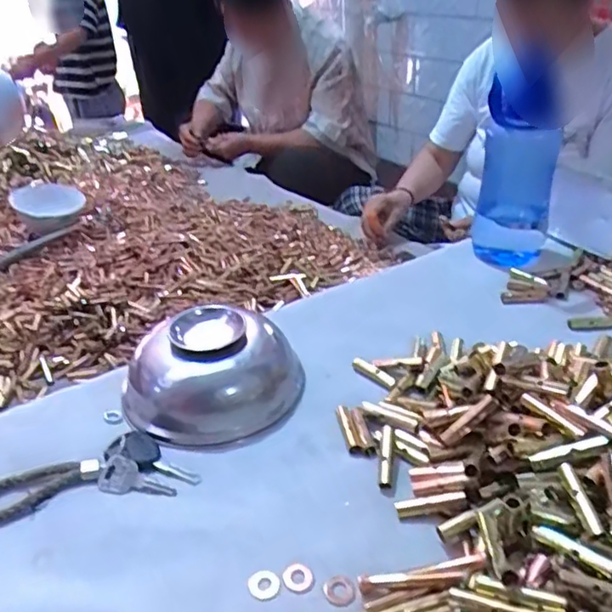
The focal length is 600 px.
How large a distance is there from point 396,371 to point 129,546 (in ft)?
0.795

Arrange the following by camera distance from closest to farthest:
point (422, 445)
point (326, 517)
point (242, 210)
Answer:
point (326, 517)
point (422, 445)
point (242, 210)

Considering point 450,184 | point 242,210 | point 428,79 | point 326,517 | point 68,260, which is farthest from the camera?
point 428,79

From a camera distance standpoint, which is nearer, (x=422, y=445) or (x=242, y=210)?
(x=422, y=445)

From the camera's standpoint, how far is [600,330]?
1.774 ft

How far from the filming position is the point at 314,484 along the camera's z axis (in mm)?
394

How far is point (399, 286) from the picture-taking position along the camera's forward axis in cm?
59.8

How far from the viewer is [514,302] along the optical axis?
59.1 centimetres

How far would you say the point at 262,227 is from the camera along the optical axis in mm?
1250

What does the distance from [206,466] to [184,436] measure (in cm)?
3.0

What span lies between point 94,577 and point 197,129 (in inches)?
63.45

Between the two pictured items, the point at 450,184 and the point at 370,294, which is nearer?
the point at 370,294

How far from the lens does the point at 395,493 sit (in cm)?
38.8

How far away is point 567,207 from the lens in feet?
2.333

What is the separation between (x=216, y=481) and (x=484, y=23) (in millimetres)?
2229

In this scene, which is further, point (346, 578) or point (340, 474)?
point (340, 474)

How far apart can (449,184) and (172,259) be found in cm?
77.0

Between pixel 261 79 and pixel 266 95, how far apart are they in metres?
0.174

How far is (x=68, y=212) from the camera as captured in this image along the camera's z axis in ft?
3.852

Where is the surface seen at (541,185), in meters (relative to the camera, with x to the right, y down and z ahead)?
(0.251, -0.128, 0.635)

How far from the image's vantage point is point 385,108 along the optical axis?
2.683 meters

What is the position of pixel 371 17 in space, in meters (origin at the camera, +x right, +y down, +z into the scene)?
(0.263, -1.167, 2.418)

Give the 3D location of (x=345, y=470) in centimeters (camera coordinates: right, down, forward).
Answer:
(2.7, 11.2, 40.6)
